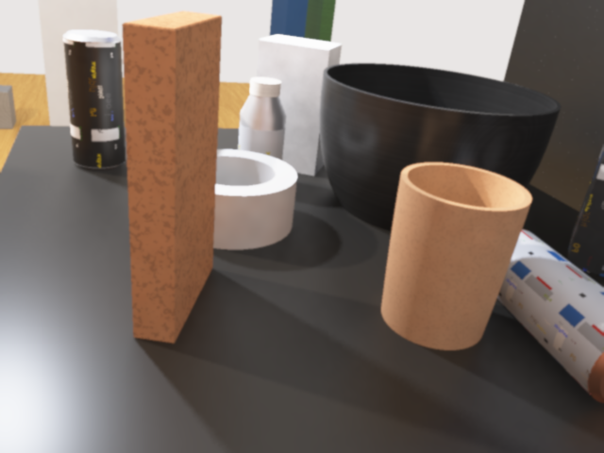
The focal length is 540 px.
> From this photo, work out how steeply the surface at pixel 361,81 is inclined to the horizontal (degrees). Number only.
88
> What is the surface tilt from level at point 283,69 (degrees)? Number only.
90
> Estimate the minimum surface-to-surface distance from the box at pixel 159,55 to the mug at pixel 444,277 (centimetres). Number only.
12
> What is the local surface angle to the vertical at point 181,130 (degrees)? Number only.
0
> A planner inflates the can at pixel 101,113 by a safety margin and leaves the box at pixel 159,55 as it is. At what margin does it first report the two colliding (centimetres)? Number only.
21
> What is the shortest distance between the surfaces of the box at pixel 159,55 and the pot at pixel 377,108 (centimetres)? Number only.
14
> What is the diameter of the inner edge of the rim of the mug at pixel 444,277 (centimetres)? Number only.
7
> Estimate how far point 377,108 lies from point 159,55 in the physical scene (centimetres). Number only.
23
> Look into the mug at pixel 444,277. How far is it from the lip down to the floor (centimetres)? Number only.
10
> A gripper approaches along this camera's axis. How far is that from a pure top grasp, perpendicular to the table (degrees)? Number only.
65
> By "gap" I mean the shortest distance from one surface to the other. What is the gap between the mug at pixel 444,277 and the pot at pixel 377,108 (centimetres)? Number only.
3
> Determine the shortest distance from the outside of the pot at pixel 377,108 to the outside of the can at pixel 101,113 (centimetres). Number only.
20
